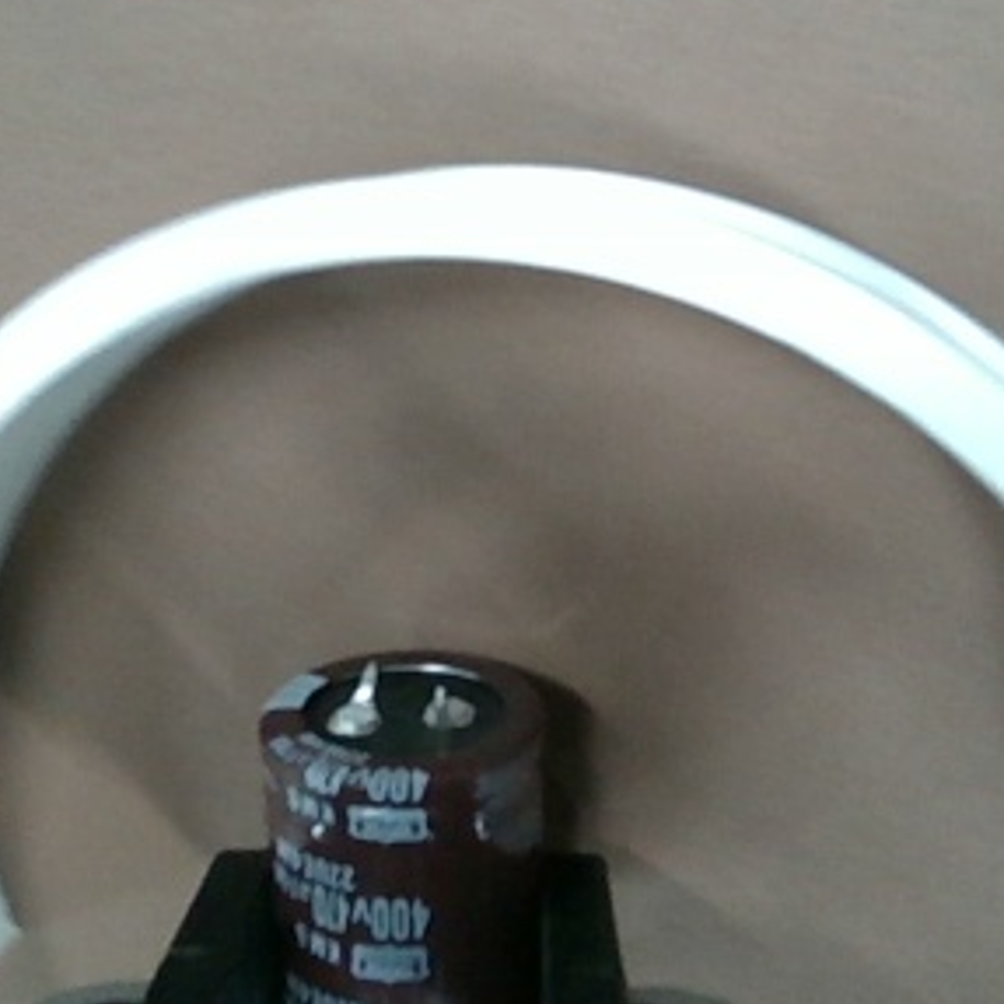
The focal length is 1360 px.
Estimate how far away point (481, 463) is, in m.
0.151
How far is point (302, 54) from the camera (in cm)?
14.3
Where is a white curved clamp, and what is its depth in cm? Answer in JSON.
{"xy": [550, 257], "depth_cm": 12.1}
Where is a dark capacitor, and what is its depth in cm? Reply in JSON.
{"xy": [400, 883], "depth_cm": 13.4}
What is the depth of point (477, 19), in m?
0.137
